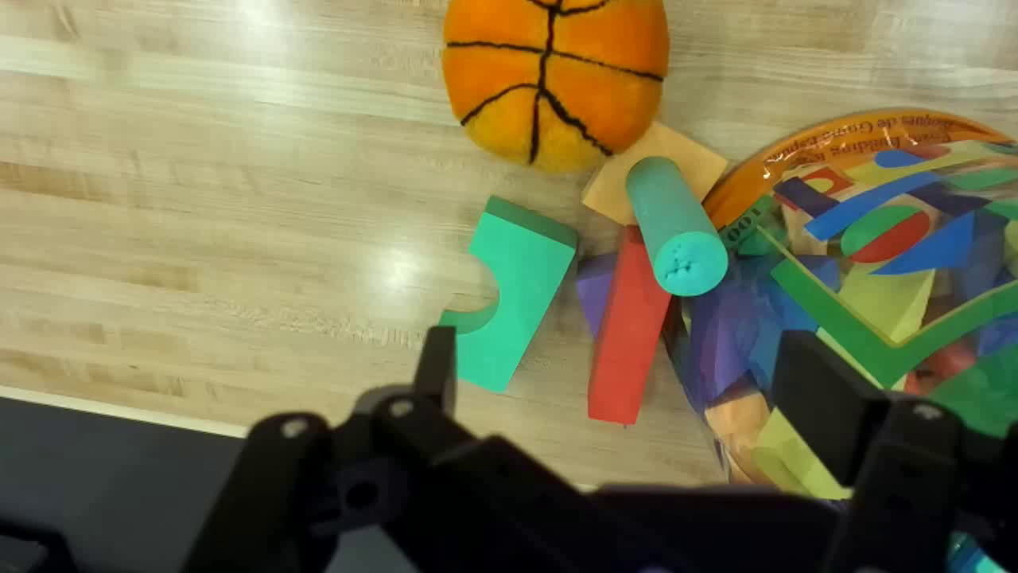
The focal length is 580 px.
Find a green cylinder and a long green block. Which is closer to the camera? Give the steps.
Green cylinder: pixel (687, 251), depth: about 30.0 cm
Long green block: pixel (525, 243), depth: about 43.6 cm
Comparison: 30.0 < 43.6
Answer: green cylinder
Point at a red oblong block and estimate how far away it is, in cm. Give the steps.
Location: (638, 297)
Edge pixels: (602, 319), (659, 333)
Size in pixels = sqrt((659 - 602)^2 + (333 - 319)^2) = 59 px
Physical size: about 4.1 cm
Depth = focal length * physical size / size in pixels = 580 * 4.1 / 59 = 40.3 cm
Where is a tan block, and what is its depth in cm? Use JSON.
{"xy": [662, 142], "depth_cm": 40.5}
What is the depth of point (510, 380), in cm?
53.9
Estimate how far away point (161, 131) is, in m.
0.470
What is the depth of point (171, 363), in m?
0.584
